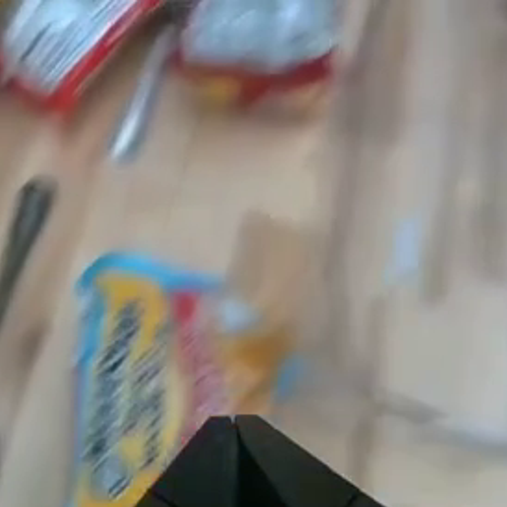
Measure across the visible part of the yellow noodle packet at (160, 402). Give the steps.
True size ≈ 9.0 cm
Edge pixels: (77, 396), (265, 410)
Apparent size = √((265 - 77)² + (410 - 396)²) = 189 px
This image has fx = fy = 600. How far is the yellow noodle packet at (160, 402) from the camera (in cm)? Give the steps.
Depth = focal length · true size / apparent size = 600 · 9.0 / 189 = 28.6 cm
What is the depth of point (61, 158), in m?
0.36
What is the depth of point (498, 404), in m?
0.36
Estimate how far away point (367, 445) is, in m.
0.34
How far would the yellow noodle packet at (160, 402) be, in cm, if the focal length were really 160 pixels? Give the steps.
Depth = focal length · true size / apparent size = 160 · 9.0 / 189 = 7.6 cm
